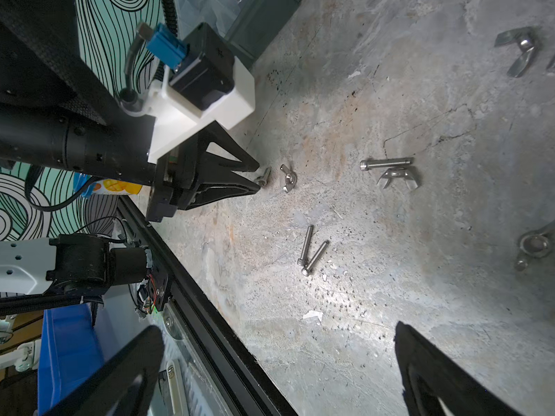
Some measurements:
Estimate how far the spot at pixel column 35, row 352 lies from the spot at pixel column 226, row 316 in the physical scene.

1287 millimetres

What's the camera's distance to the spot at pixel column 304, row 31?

254 millimetres

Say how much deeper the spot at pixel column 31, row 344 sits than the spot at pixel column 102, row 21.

454 millimetres

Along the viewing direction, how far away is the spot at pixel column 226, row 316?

294 millimetres

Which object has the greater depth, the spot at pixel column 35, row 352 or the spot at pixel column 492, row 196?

the spot at pixel column 35, row 352

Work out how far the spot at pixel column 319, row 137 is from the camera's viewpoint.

228 millimetres

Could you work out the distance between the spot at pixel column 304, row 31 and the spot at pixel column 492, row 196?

228 millimetres

